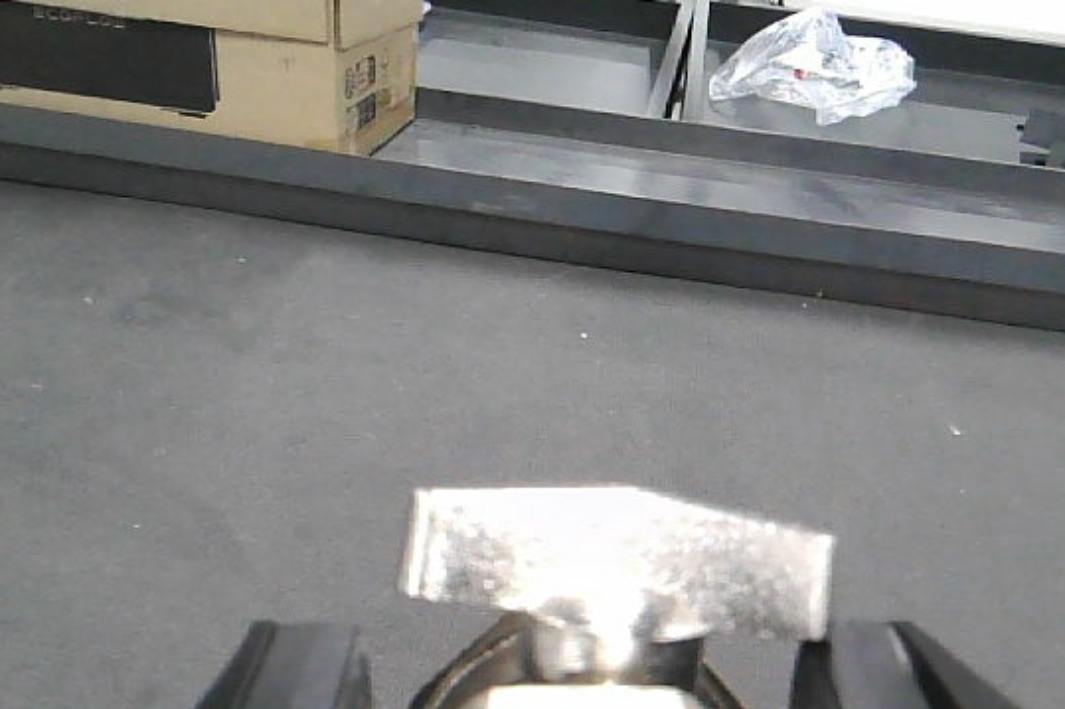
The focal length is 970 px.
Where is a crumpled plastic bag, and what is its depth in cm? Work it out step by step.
Position in the image: (813, 62)
Edge pixels: (738, 49), (916, 88)
Size in the image = sqrt((916 - 738)^2 + (88 - 49)^2) = 182 px
Physical size: about 29.9 cm
Distance from the camera = focal length * physical size / size in the image = 970 * 29.9 / 182 = 159.4 cm
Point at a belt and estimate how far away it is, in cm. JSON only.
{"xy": [245, 380], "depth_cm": 74.9}
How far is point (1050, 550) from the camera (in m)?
0.68
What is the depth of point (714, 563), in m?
0.10
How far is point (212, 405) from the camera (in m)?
0.72
